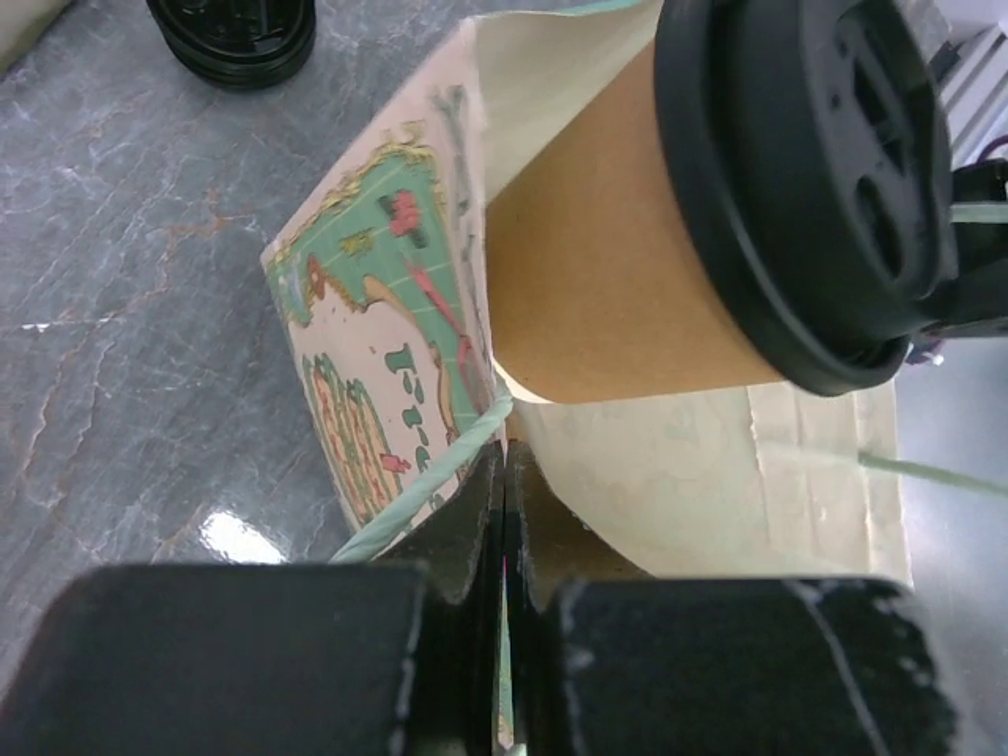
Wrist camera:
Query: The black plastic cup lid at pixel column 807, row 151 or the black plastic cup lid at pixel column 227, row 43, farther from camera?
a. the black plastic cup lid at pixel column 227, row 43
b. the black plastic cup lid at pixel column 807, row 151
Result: a
